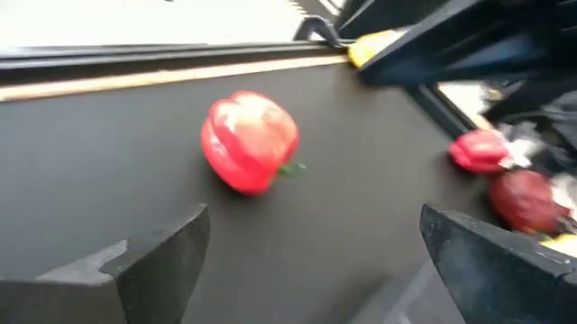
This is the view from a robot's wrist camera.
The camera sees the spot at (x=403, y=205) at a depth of 14 inches.
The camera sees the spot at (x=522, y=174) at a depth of 17 inches.
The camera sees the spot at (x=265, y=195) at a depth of 11 inches.
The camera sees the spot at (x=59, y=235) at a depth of 8 inches.
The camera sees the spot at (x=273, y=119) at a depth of 10 inches.
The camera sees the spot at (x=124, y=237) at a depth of 9 inches.
